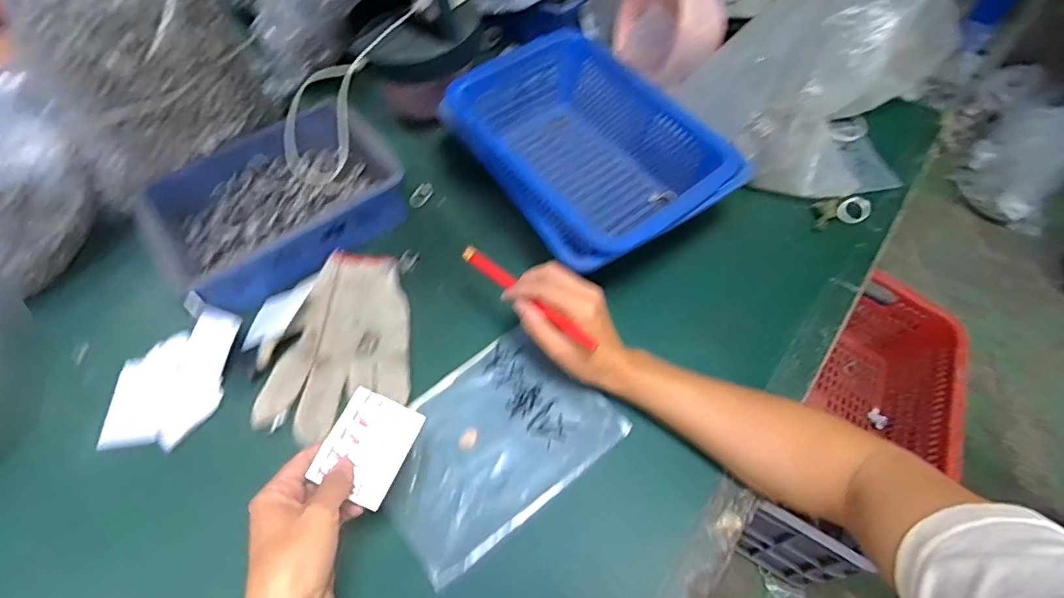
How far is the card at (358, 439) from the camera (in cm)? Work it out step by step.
Edges: (400, 403), (349, 500)
Physical size across the view: about 7.9 cm
Apparent size = sqrt((400 - 349)^2 + (500 - 403)^2) = 110 px
Focal length: about 520 px
Depth = focal length * physical size / apparent size = 520 * 7.9 / 110 = 37.3 cm
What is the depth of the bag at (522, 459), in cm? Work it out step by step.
Edges: (409, 547), (599, 392)
Physical size across the view: about 21.4 cm
Apparent size = sqrt((599 - 409)^2 + (547 - 392)^2) = 245 px
Depth = focal length * physical size / apparent size = 520 * 21.4 / 245 = 45.4 cm
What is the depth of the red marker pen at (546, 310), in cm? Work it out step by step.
Edges: (464, 249), (596, 348)
Physical size across the view: about 14.5 cm
Apparent size = sqrt((596 - 464)^2 + (348 - 249)^2) = 165 px
Depth = focal length * physical size / apparent size = 520 * 14.5 / 165 = 45.7 cm
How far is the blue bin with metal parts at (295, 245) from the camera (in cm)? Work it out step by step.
Edges: (162, 270), (385, 143)
Physical size across the view: about 28.5 cm
Apparent size = sqrt((385 - 162)^2 + (270 - 143)^2) = 257 px
Depth = focal length * physical size / apparent size = 520 * 28.5 / 257 = 57.7 cm
